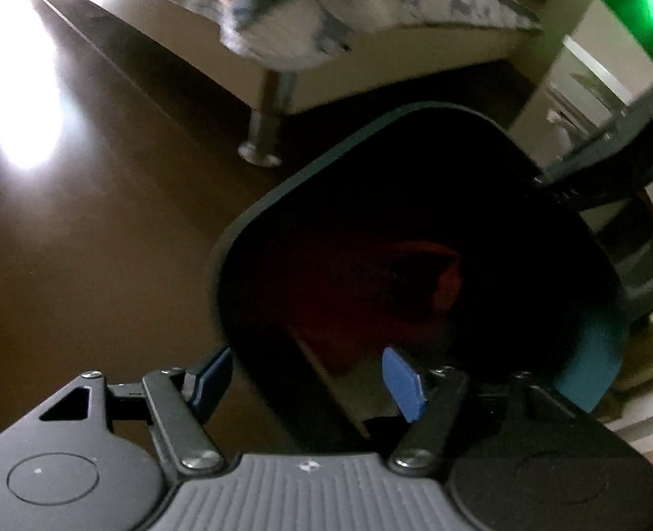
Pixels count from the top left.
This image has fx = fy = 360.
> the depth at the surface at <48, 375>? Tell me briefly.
Approximately 33.3 cm.
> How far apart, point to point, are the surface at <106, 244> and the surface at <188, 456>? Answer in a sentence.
The distance is about 47.8 cm.
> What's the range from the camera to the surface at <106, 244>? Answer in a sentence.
I'd say 44.6 cm.
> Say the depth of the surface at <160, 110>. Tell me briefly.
61.4 cm.
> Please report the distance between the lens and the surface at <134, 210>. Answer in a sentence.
The depth is 48.7 cm.
